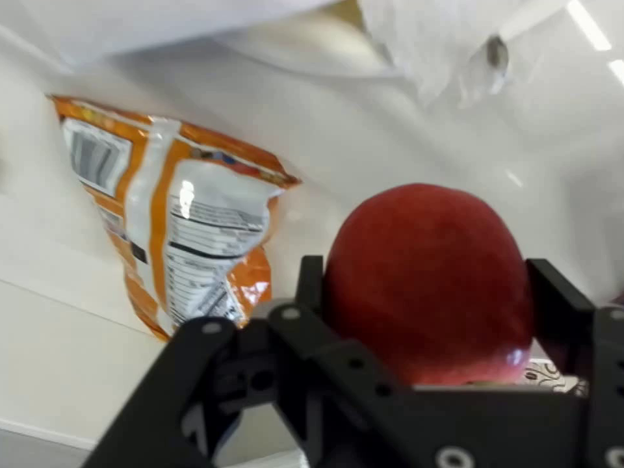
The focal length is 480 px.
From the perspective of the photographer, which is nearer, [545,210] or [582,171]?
[582,171]

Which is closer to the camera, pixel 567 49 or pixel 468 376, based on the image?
pixel 468 376

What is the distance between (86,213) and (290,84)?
0.184 metres

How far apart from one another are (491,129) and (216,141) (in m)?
0.140

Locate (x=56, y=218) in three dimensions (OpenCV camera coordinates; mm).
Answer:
(-177, -11, 339)

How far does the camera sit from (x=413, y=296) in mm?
131

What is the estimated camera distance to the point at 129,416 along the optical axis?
0.087m

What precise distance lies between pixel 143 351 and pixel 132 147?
30.4cm

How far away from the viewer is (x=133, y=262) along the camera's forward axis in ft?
0.881

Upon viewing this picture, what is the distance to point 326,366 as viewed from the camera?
0.092 meters

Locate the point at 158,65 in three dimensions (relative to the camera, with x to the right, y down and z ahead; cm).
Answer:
(-7.3, -8.0, 23.2)

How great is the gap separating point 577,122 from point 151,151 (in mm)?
213

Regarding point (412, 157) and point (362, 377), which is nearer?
point (362, 377)

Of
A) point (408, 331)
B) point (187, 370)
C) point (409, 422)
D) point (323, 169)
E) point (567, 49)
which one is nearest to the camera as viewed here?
point (409, 422)

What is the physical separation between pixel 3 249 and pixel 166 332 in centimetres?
17.1

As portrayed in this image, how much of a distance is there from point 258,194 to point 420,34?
0.101 meters

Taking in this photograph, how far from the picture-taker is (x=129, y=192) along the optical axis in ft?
0.807

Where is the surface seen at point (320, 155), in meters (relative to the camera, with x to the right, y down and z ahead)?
(0.005, -0.044, 0.266)

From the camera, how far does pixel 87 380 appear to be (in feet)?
1.694

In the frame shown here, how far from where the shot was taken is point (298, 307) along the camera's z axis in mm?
123

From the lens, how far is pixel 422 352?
0.129 meters

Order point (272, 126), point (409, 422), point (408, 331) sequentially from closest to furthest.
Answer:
1. point (409, 422)
2. point (408, 331)
3. point (272, 126)

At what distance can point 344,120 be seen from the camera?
0.803ft
